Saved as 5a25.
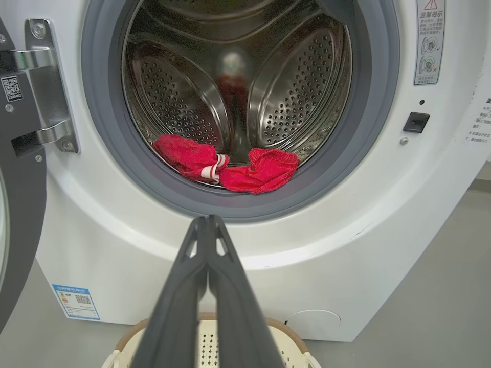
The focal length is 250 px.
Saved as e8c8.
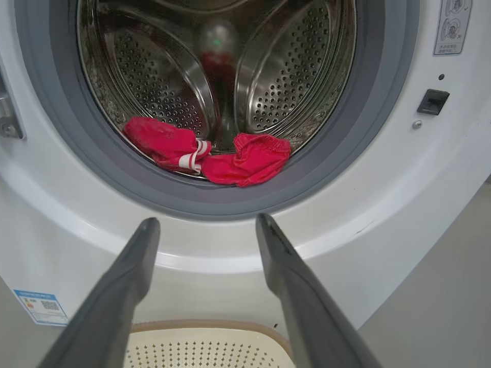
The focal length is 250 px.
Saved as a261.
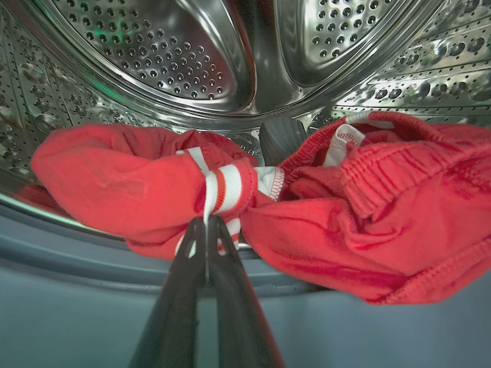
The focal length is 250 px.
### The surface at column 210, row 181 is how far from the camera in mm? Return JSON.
{"answer_mm": 84}

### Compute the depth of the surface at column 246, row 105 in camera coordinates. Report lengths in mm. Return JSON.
{"answer_mm": 381}

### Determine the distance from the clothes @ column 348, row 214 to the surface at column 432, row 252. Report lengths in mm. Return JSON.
{"answer_mm": 42}

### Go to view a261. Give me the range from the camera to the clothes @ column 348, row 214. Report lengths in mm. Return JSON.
{"answer_mm": 81}

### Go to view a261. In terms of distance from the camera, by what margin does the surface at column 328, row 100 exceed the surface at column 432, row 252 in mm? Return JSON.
{"answer_mm": 268}

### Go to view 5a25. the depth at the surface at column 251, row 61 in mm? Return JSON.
{"answer_mm": 511}

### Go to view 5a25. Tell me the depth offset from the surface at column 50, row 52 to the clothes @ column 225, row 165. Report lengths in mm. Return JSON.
{"answer_mm": 182}

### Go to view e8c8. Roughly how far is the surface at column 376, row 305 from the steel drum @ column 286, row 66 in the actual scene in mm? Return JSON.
{"answer_mm": 449}

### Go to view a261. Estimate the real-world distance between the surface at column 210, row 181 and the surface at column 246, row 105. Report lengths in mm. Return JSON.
{"answer_mm": 320}

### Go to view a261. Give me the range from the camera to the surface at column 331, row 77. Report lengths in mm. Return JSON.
{"answer_mm": 351}

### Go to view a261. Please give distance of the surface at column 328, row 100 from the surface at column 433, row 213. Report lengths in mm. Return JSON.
{"answer_mm": 305}

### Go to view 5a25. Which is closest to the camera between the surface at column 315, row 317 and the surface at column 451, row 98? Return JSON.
{"answer": "surface at column 451, row 98"}

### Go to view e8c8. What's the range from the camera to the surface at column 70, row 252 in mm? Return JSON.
{"answer_mm": 288}

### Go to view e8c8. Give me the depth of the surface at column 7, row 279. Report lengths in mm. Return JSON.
{"answer_mm": 313}

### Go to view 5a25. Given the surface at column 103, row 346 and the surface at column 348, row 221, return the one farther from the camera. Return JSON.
{"answer": "surface at column 103, row 346"}

